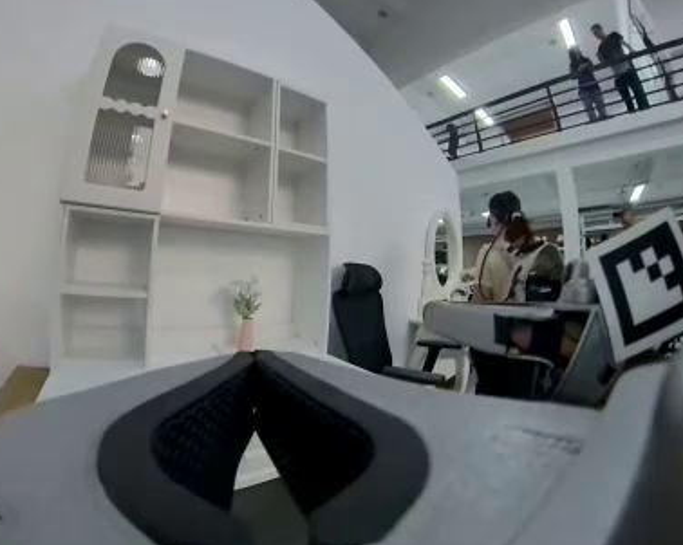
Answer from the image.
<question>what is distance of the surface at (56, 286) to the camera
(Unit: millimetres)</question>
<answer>493 millimetres.</answer>
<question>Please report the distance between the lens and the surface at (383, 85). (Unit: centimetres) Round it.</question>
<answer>194 centimetres.</answer>
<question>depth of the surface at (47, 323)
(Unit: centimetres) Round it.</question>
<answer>59 centimetres.</answer>
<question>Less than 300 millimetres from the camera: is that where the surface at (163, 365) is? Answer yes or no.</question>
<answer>No.</answer>
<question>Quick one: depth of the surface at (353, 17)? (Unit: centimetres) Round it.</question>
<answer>399 centimetres.</answer>
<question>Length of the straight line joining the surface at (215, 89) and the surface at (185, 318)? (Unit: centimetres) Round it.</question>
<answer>102 centimetres.</answer>
